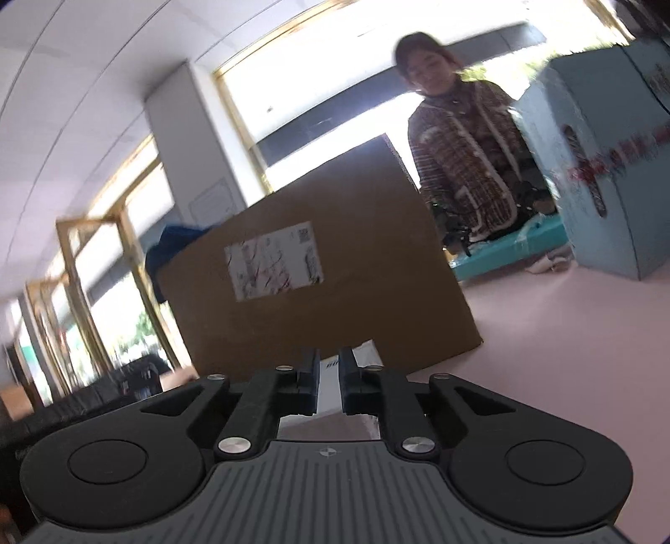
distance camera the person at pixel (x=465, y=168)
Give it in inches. 37.1 inches
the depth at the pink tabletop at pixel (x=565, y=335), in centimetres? 26.2 centimetres
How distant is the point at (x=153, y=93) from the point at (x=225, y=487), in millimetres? 2643 millimetres
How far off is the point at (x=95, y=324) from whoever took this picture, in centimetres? 224.6 centimetres
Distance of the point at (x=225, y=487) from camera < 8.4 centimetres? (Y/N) Y
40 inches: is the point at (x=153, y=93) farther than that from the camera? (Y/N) Y
